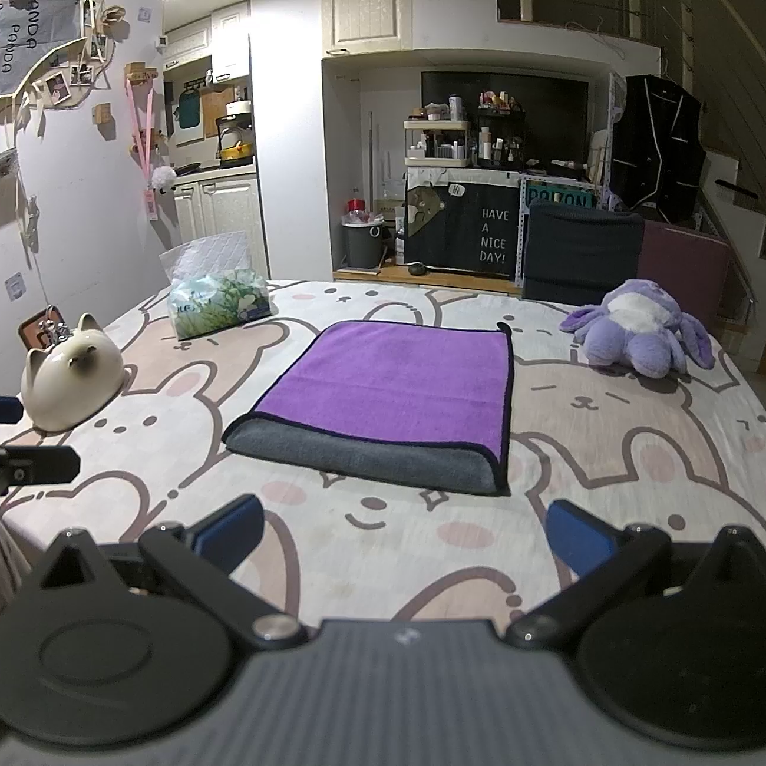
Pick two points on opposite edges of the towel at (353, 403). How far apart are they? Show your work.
Actual size ~ 30.6 cm
Opposite edges: (258, 399), (511, 410)
Apparent size = sqrt((511 - 258)**2 + (410 - 399)**2) = 253 px
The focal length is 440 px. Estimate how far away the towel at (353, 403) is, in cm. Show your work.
Distance from the camera = focal length * actual size / apparent size = 440 * 30.6 / 253 = 53.2 cm
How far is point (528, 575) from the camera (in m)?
0.33
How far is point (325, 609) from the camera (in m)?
0.30
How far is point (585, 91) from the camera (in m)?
1.83
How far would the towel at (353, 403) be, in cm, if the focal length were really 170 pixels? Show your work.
Distance from the camera = focal length * actual size / apparent size = 170 * 30.6 / 253 = 20.6 cm
